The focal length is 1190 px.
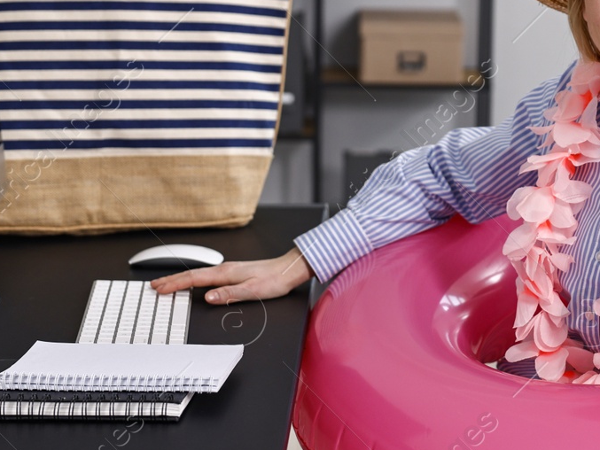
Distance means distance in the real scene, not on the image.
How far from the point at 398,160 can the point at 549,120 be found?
0.24 m

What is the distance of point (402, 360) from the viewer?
132 centimetres

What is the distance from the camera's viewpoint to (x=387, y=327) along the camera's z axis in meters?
1.40

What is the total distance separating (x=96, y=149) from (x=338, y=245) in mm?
428

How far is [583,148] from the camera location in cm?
156

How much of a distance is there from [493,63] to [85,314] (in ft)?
8.62

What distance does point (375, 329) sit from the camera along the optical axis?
1.39 meters

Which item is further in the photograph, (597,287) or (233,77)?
(233,77)

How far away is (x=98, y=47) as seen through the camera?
5.87 feet

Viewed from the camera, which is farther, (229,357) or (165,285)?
(165,285)

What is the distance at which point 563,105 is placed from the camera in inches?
62.6

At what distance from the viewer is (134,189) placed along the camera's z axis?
5.98ft

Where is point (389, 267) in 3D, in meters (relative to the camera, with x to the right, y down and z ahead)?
(0.12, 0.06, 1.58)

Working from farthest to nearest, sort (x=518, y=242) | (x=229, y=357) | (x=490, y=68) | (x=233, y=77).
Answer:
(x=490, y=68)
(x=233, y=77)
(x=518, y=242)
(x=229, y=357)

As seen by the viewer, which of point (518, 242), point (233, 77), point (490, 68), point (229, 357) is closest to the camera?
point (229, 357)

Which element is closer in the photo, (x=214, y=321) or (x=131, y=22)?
(x=214, y=321)

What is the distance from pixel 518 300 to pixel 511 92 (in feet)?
8.06

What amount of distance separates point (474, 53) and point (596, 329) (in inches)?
98.2

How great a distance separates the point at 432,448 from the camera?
3.88ft

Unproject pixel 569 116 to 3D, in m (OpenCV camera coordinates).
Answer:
(0.37, -0.15, 1.58)

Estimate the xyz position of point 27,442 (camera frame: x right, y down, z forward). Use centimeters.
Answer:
(-25, 20, 113)

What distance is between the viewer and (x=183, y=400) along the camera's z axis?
3.88 feet

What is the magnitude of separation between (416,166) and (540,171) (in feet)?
0.68
